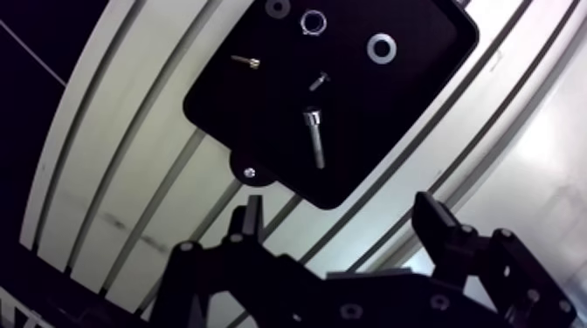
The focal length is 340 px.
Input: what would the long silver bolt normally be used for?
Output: Fastening parts together
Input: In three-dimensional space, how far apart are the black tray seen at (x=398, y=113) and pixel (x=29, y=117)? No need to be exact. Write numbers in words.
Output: One hundred thirty-six centimetres.
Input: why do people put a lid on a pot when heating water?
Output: A lid keeps the heat in so the water boils faster.
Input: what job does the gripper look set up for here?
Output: Picking up small hardware
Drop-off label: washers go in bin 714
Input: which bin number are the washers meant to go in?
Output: The washers go in bin 714.
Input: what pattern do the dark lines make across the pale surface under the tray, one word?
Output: Stripes
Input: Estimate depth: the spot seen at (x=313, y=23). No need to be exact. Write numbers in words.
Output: Twenty-two centimetres.
